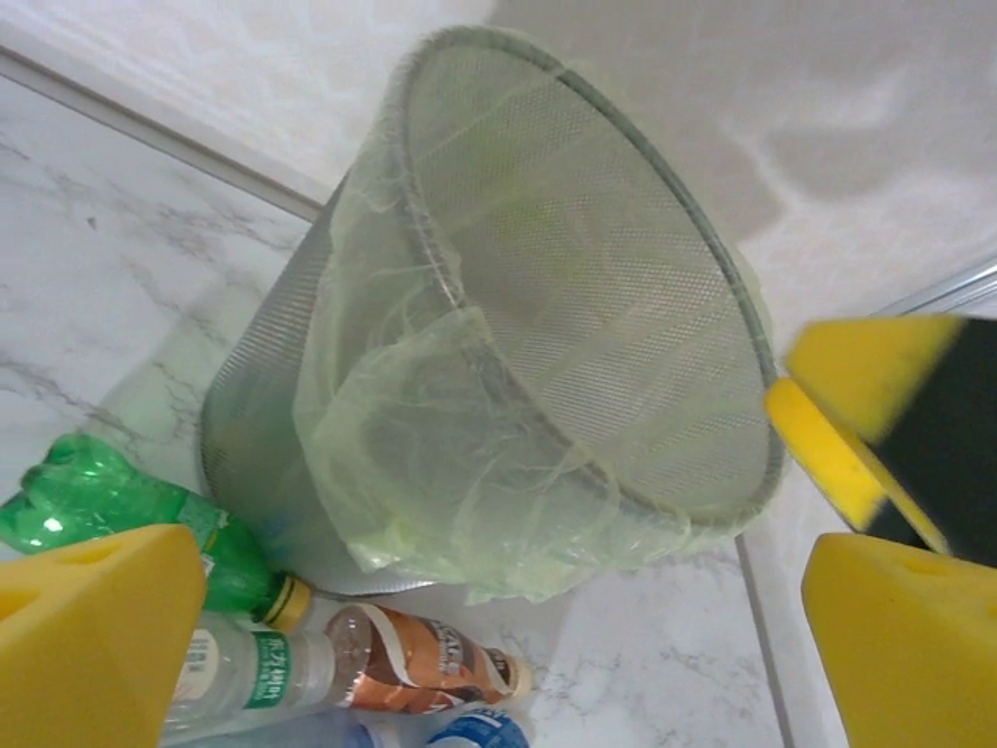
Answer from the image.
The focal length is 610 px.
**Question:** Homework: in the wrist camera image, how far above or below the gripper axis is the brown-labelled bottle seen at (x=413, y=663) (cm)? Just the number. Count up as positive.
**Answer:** -26.4

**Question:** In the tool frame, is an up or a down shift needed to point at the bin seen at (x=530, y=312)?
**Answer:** down

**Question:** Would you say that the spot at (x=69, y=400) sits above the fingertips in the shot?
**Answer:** yes

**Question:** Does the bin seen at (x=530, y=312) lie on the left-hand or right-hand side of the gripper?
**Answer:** right

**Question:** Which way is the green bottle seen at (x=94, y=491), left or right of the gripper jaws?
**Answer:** left

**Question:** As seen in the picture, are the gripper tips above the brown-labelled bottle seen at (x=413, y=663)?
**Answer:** yes

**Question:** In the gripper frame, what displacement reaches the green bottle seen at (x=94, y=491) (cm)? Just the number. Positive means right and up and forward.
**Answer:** -20.4, -12.8, 16.1

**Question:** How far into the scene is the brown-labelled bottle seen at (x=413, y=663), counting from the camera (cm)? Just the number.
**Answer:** 36.9

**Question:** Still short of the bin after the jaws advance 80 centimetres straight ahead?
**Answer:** no

